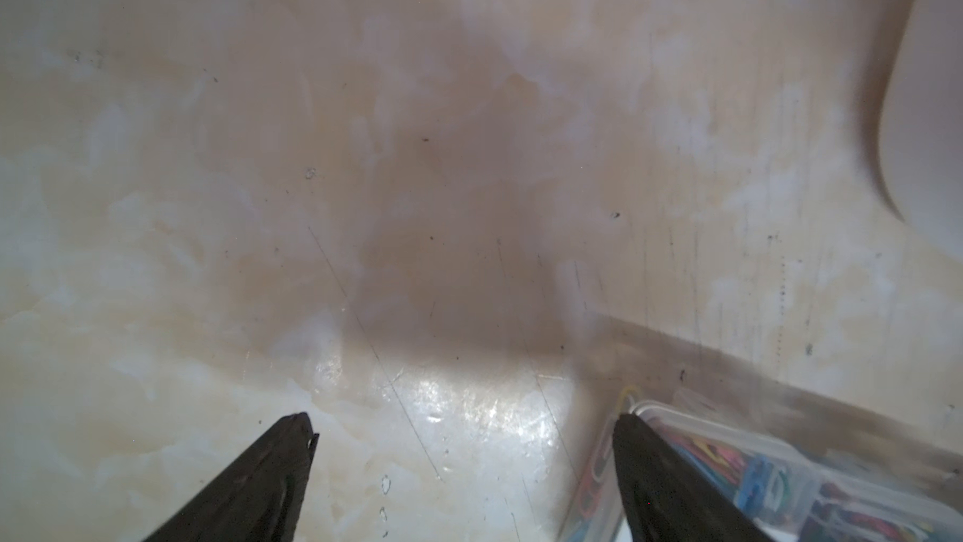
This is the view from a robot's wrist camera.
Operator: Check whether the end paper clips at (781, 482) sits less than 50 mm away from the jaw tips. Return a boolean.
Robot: false
